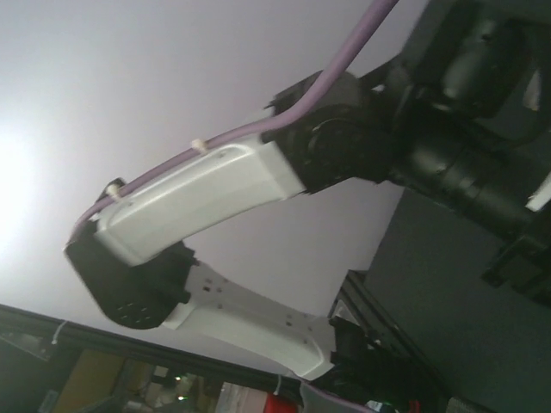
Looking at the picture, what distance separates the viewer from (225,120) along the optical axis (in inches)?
27.11

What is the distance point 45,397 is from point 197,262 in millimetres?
615

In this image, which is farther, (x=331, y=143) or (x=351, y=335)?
(x=351, y=335)

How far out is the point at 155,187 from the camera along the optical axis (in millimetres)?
294

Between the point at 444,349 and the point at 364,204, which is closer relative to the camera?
the point at 444,349

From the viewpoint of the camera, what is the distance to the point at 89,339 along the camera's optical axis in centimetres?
72.9

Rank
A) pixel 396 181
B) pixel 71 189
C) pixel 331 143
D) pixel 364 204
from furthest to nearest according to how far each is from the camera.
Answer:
pixel 364 204
pixel 71 189
pixel 396 181
pixel 331 143

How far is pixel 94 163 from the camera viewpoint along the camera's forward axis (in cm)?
67.0

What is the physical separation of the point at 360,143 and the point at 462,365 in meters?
0.341

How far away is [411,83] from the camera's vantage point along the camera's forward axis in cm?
22.9

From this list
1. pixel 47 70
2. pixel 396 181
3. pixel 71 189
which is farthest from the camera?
pixel 71 189

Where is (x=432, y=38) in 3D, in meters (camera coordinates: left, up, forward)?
(-0.091, 0.097, 0.214)

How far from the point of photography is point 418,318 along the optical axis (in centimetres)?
53.5

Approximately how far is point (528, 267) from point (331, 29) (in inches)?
23.09

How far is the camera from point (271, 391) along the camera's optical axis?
78.8cm

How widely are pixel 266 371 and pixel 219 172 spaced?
669mm

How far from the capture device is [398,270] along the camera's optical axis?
0.627 m

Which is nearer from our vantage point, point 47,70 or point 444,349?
point 444,349

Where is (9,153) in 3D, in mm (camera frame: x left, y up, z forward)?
(463, 92, 645)

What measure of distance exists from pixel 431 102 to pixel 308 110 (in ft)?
0.255

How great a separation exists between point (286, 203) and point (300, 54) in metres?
0.280

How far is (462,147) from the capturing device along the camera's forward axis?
234mm

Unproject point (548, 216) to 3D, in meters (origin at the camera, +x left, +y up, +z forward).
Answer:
(-0.150, -0.005, 0.202)
